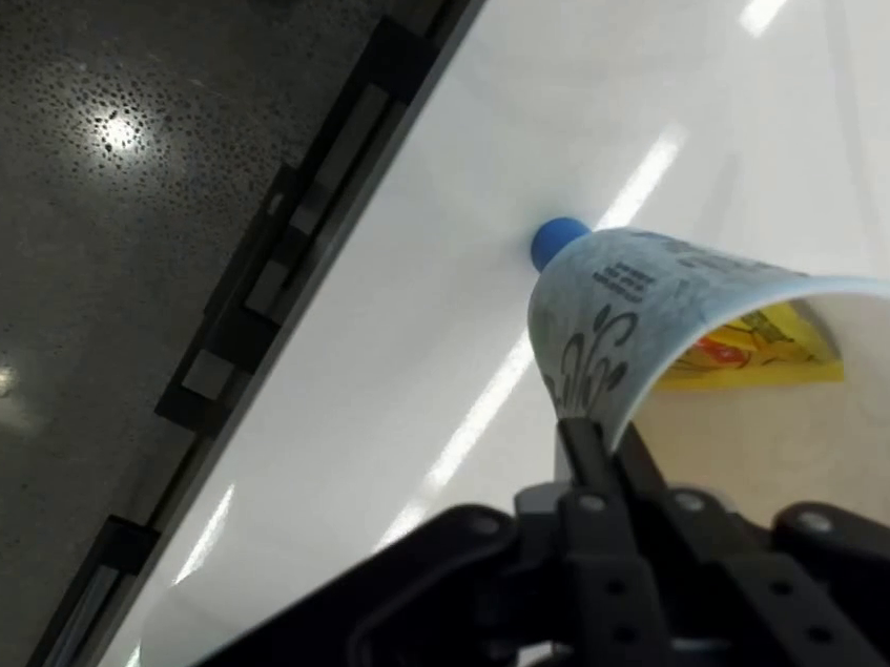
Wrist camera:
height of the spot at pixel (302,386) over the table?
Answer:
About 0.000 meters
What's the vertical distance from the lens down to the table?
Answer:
About 0.335 meters
